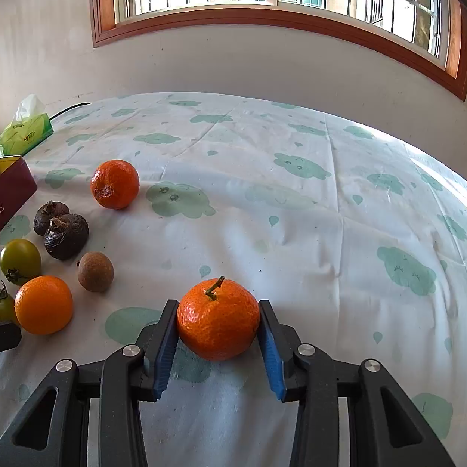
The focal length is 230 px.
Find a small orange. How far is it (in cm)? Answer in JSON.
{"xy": [217, 314], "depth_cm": 9.3}
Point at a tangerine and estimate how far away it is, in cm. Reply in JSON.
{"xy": [116, 182], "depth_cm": 16.4}
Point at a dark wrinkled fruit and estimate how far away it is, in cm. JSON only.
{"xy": [66, 236], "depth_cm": 14.0}
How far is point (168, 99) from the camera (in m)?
0.409
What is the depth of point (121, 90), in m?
0.799
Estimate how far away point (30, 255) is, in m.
0.126
